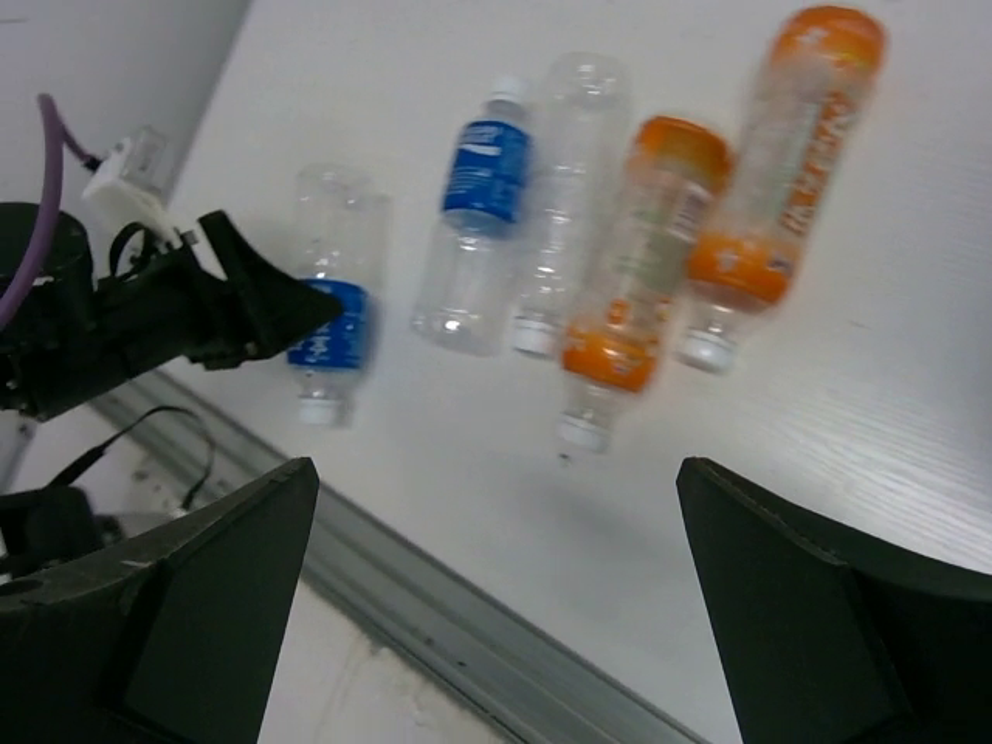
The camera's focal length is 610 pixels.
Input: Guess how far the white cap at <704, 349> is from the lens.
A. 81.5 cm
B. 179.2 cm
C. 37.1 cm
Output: C
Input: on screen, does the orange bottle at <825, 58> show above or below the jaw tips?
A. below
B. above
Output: B
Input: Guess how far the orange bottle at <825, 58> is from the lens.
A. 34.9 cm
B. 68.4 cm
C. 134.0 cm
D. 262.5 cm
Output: A
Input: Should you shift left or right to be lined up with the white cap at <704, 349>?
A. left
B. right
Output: B
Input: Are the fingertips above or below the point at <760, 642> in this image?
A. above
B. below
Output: A
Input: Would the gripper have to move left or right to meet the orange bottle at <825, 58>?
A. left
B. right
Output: B
